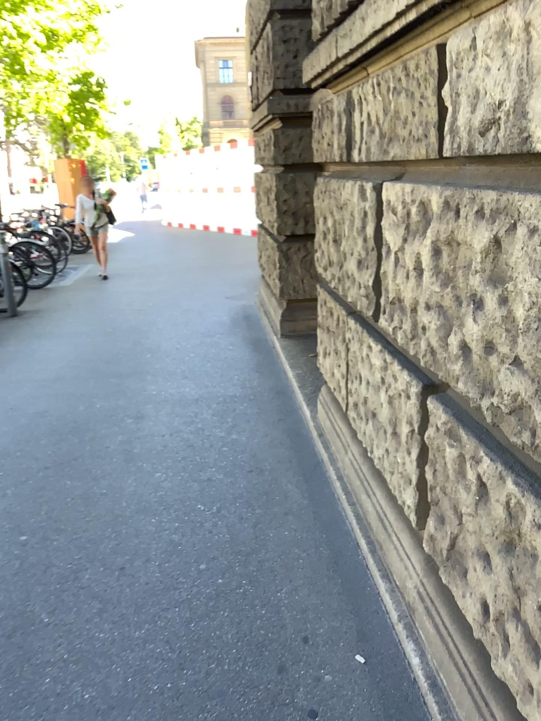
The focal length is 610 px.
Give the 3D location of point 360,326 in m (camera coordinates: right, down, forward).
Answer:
(0.32, -0.11, 2.17)

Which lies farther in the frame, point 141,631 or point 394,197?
point 141,631

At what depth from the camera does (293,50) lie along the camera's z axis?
408cm

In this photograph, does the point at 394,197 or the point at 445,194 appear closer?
the point at 445,194

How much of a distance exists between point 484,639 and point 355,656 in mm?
580

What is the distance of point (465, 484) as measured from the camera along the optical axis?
134 centimetres

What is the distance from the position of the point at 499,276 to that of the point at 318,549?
1.46 m

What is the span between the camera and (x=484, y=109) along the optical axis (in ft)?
3.72

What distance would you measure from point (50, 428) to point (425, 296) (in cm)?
274

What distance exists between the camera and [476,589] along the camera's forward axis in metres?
1.32

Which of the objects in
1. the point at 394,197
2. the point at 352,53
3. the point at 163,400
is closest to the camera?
the point at 394,197

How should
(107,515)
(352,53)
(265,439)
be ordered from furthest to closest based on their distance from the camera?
(265,439) → (107,515) → (352,53)

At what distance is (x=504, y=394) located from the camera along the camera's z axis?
111 centimetres

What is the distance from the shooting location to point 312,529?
7.82ft

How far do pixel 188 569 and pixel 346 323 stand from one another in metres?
1.10

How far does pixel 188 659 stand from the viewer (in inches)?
70.9

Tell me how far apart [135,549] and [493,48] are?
2036mm

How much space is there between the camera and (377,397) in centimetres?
202

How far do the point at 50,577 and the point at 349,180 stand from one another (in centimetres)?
182

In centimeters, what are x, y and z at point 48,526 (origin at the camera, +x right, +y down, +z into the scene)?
(-94, 71, 255)

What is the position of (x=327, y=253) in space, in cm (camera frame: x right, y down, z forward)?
(24, -46, 264)

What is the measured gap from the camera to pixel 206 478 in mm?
2854

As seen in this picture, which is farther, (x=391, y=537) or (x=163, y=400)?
(x=163, y=400)
